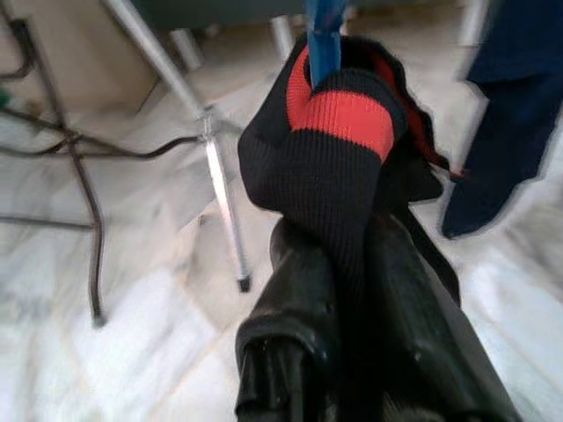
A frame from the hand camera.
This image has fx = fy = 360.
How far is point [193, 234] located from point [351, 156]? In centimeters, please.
Roughly 91.7 cm in a straight line.
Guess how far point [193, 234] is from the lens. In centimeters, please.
The depth is 94.5 cm.
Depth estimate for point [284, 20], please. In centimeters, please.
It's roughly 118.0 cm from the lens.
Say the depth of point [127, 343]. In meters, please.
I'd say 0.807 m.
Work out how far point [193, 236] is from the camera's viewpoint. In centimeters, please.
Roughly 94.1 cm.
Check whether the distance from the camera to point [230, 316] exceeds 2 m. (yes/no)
no
